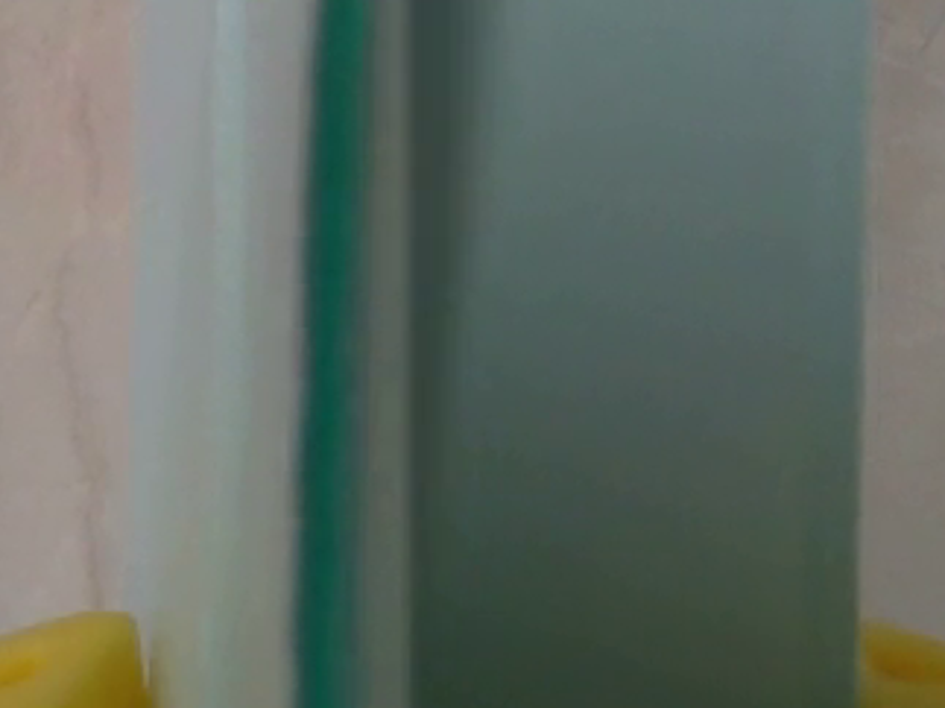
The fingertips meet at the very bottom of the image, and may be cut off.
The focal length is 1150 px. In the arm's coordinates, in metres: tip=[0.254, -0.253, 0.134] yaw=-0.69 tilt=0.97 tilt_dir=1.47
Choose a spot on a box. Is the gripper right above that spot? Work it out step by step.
Box: at (633, 209)
Going straight down, the gripper lands at: (449, 675)
Gap right in the picture ≈ 0.032 m
Gap up in the picture ≈ 0.027 m
Picture right, in the arm's axes = (cos(yaw), sin(yaw)) = (cos(-0.69), sin(-0.69)) = (0.771, -0.637)
Picture up, in the arm's axes = (-sin(yaw), cos(yaw)) = (0.637, 0.771)
Move = gap right * picture right + gap up * picture up = 0.032 * (0.771, -0.637) + 0.027 * (0.637, 0.771) = (0.042, 0.000) m
Target = tip + move = (0.254, -0.253) + (0.042, 0.000) = (0.296, -0.253) m
Length of the move = sqrt(0.042^2 + 0.000^2) = 0.042 m
Lined up (within 0.02 m)? 0.042 >= 0.02, so no
